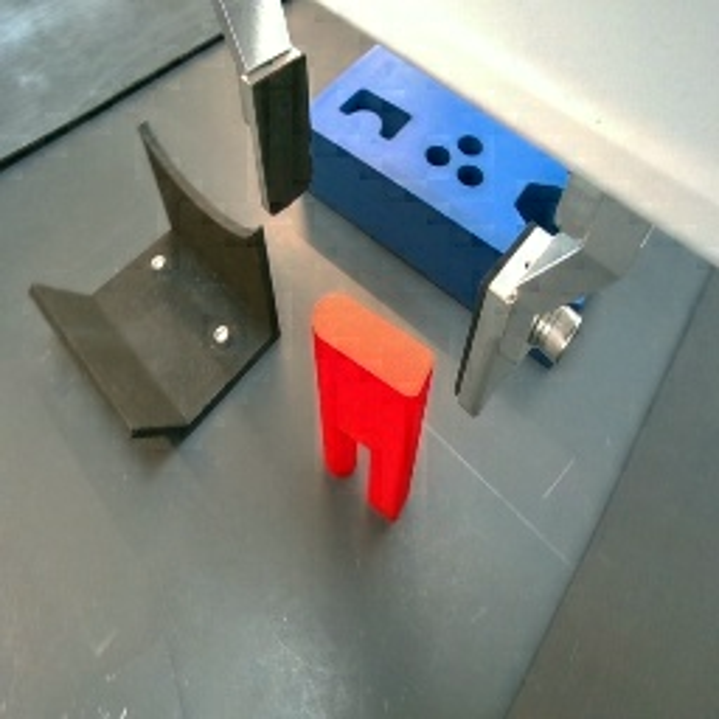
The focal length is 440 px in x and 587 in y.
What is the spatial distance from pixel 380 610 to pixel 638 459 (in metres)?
0.16

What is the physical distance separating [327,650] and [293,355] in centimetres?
14.0

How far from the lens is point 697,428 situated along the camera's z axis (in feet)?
0.80

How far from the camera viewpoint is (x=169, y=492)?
0.841 feet

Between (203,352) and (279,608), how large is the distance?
0.439 feet

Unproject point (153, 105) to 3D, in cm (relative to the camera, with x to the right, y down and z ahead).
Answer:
(-19.7, -19.0, 43.2)

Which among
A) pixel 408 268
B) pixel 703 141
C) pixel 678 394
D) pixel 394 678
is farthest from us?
pixel 408 268

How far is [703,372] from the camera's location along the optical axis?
0.27 m

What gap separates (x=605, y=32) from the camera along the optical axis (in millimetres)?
67

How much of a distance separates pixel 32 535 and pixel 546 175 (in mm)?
364

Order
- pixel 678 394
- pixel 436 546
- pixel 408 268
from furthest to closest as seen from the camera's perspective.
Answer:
pixel 408 268
pixel 678 394
pixel 436 546

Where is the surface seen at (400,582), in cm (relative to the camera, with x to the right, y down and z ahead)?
(2.6, 9.0, 23.4)

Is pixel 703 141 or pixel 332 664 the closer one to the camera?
pixel 703 141

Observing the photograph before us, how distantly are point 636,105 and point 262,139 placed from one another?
109 millimetres

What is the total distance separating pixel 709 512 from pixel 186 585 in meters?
0.27

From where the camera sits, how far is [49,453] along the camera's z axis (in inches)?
10.53

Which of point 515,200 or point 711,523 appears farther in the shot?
point 515,200

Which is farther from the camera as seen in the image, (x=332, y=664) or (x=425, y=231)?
(x=425, y=231)

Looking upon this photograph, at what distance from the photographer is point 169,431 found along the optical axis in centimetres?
25.7

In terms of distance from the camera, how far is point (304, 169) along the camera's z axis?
158 mm

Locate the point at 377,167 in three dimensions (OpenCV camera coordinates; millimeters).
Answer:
(19, -101, 307)

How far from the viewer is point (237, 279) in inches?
11.60

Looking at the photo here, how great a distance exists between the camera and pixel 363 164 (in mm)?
312
